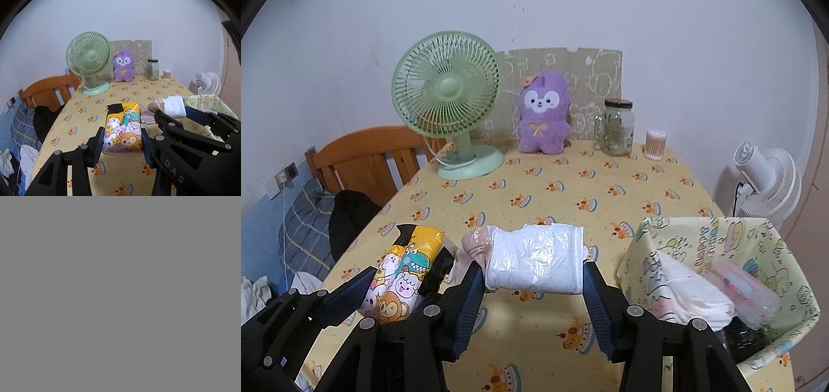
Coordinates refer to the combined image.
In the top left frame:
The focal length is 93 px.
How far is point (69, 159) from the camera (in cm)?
6.1
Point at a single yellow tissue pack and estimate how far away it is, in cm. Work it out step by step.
Position in the image: (124, 128)
Opposite edges: (105, 127), (141, 127)
Size in pixels = 141 - 105 = 36 px
Physical size ~ 4.6 cm
Distance from the camera = focal length * physical size / size in pixels = 93 * 4.6 / 36 = 11.9 cm
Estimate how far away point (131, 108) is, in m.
0.124
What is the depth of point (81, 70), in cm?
36.5
